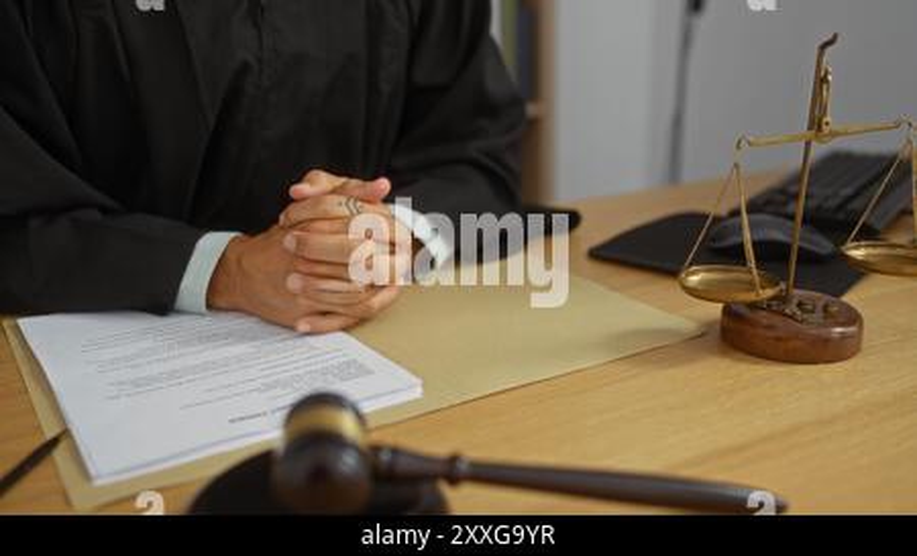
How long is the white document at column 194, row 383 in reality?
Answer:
0.255 m.
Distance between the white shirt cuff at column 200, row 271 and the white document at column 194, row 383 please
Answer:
0.169 m.
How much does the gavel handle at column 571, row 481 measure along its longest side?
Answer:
0.214 m.
